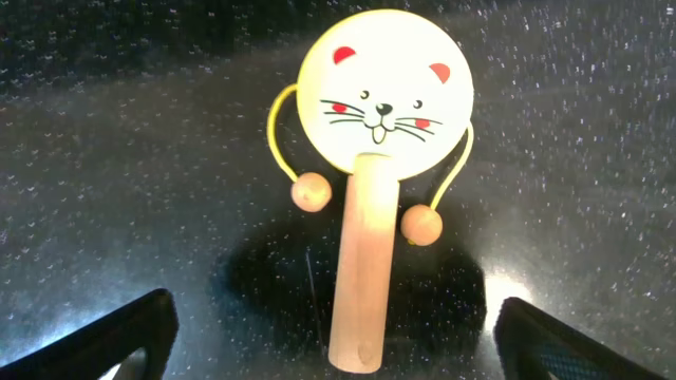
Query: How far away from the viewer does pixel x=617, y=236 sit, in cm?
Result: 10.7 centimeters
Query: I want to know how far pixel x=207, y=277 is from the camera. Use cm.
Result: 11.4 centimeters
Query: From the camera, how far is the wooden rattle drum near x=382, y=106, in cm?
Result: 9.9 centimeters
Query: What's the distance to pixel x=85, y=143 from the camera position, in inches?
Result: 4.6 inches
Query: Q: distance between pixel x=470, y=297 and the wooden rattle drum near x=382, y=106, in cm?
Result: 6.6 centimeters
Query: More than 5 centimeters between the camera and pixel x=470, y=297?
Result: Yep
